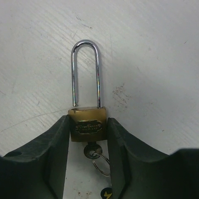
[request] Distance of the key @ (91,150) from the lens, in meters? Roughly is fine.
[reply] 0.15 m
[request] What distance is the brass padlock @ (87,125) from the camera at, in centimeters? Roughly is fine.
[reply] 14 cm
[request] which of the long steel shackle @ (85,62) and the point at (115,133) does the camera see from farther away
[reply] The long steel shackle @ (85,62)
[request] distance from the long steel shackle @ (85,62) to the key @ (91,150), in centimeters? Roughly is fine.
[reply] 7 cm
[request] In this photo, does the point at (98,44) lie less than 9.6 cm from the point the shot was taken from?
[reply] Nope
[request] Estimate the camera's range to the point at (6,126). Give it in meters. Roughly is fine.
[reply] 0.15 m
